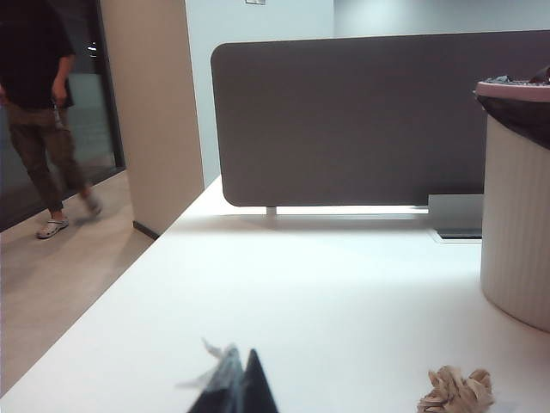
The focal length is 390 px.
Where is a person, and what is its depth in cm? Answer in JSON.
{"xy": [44, 112], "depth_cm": 252.3}
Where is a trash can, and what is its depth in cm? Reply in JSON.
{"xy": [517, 224], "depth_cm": 42.6}
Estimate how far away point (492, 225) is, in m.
0.468
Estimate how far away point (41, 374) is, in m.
0.402
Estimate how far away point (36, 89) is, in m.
2.449
